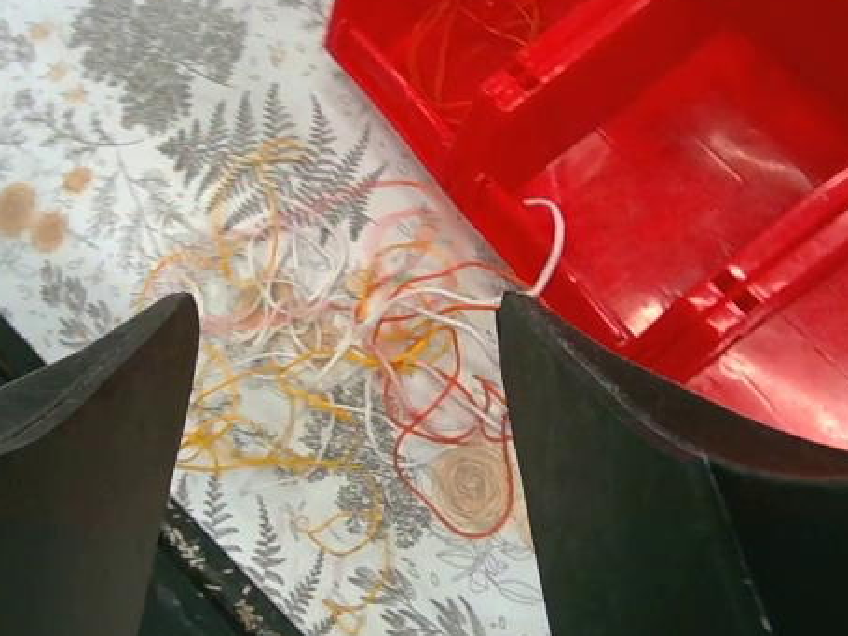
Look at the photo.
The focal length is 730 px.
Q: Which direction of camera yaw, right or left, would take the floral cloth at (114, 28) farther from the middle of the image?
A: right
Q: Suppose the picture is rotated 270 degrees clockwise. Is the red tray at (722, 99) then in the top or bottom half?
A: top
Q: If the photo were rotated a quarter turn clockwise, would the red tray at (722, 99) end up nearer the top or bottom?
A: bottom
